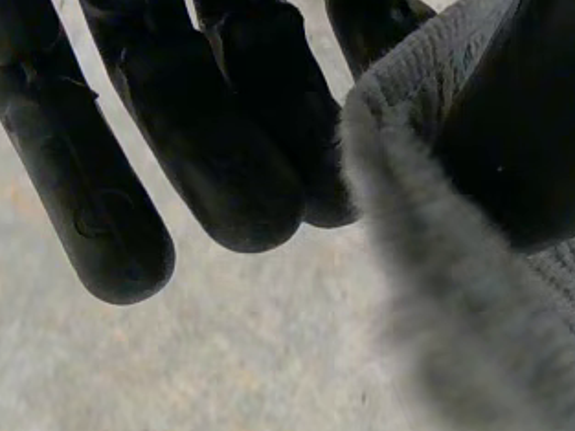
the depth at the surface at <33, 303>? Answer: about 24.6 inches
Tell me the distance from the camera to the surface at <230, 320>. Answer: about 25.5 inches
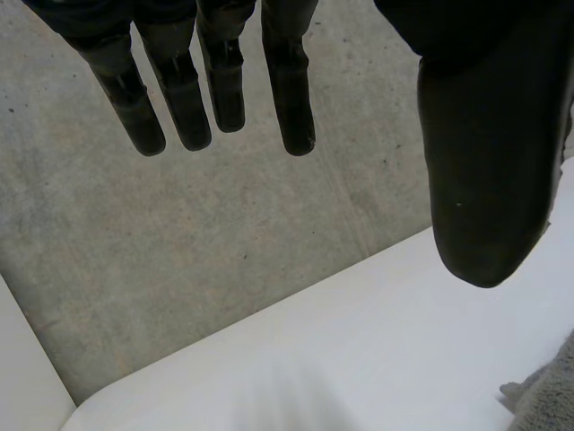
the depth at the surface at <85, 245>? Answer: about 22.8 inches
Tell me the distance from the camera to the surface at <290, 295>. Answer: about 25.3 inches
